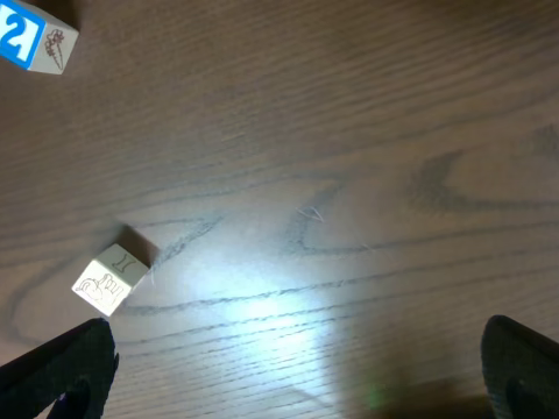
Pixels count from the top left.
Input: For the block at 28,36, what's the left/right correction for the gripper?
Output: 14.6 cm left
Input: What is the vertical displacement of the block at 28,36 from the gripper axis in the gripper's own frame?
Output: 7.2 cm up
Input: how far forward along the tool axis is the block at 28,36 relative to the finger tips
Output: 15.3 cm
